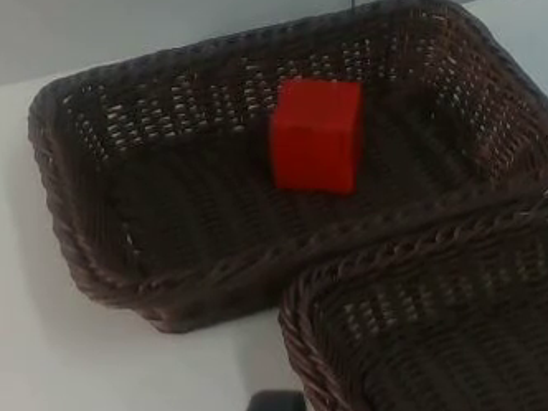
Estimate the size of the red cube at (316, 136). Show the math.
Physical size ≈ 6.5 cm
Opposite edges: (316, 80), (316, 188)
Size in the image = 188 − 80 = 108 px
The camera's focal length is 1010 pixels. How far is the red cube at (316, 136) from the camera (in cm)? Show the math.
Depth = focal length × physical size ÷ size in the image = 1010 × 6.5 ÷ 108 = 60.8 cm
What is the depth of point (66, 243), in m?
0.515
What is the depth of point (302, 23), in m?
0.654
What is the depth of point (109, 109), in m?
0.619
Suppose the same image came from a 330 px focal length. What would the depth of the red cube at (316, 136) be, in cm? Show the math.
Depth = focal length × physical size ÷ size in the image = 330 × 6.5 ÷ 108 = 19.9 cm
